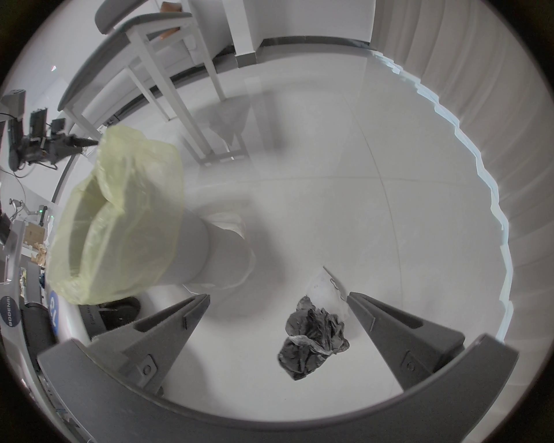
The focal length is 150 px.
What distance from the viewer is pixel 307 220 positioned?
0.33 metres

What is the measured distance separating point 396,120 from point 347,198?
0.45 m

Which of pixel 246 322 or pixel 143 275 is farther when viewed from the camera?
pixel 246 322

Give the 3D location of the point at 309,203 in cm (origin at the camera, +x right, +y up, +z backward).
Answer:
(7.6, 4.3, -33.9)

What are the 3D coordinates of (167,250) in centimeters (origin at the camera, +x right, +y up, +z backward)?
(-15.0, -3.9, -17.7)

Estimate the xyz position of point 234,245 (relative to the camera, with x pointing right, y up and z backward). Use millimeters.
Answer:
(-96, -53, -330)

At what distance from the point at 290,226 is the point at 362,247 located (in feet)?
0.54

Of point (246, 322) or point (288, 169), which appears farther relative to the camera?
point (288, 169)

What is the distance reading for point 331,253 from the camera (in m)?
0.30

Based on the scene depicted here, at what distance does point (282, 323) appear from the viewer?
0.873ft

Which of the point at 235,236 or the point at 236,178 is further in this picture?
the point at 236,178

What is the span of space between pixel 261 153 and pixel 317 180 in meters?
0.18

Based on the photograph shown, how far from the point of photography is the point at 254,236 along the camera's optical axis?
0.33 m

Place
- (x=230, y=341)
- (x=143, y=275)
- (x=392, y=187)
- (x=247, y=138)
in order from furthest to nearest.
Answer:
(x=247, y=138) > (x=392, y=187) > (x=230, y=341) > (x=143, y=275)

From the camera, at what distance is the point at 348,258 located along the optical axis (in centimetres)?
28.9

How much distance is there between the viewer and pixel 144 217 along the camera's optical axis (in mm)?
134

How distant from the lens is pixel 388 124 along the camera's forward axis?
405mm

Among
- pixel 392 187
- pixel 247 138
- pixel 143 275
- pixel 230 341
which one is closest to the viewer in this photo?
pixel 143 275

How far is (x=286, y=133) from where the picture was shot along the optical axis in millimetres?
427

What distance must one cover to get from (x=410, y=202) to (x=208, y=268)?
1.737 ft

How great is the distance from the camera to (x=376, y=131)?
15.57 inches

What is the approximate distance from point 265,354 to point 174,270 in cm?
24.6

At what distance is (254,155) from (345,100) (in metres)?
0.46
